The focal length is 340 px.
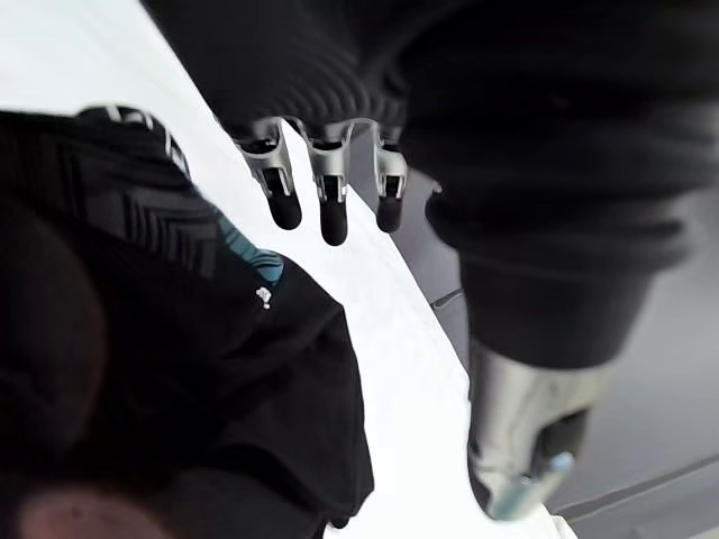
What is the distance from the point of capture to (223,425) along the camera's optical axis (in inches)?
4.05

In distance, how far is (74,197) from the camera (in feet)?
0.320

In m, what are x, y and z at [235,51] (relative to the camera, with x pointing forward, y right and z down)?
(0.066, -0.026, -0.044)

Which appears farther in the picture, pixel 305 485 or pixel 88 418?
pixel 305 485

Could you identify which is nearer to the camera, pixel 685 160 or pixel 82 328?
pixel 685 160

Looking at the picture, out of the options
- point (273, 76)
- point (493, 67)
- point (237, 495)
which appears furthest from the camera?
point (237, 495)

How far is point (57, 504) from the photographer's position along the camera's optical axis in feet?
0.236

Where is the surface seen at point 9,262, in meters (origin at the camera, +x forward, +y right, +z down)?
(0.084, -0.090, -0.004)

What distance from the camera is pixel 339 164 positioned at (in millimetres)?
131

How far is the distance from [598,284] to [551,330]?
11 mm

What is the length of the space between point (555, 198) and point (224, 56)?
6.7 centimetres

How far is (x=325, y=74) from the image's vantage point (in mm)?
68

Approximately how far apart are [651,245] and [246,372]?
113mm

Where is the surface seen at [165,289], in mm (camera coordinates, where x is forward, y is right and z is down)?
(108, -65, 3)

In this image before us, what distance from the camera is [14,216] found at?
89 mm

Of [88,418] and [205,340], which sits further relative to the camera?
[205,340]

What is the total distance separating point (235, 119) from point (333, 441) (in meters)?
0.118

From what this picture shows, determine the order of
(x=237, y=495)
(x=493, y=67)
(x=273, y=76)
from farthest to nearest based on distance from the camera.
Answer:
(x=237, y=495)
(x=273, y=76)
(x=493, y=67)

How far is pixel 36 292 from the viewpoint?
8.6 cm

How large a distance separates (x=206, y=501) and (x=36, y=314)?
0.064m

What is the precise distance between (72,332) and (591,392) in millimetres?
123

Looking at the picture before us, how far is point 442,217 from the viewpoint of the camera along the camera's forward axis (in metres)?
0.066

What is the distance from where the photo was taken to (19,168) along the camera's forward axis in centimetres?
9.2
